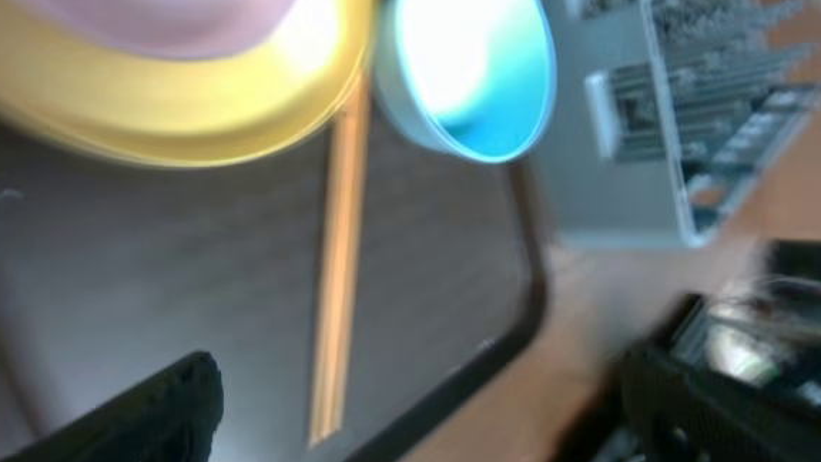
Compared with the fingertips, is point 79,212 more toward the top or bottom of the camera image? Point 79,212 is closer to the top edge than the fingertips.
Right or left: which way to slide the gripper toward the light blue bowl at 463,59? The answer is right.
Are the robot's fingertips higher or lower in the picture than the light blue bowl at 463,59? The robot's fingertips are lower in the picture.
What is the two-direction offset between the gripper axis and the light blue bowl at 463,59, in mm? You'd move 30 millimetres right and 28 millimetres up.
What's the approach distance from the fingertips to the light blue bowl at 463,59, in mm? 241 millimetres from the fingertips.
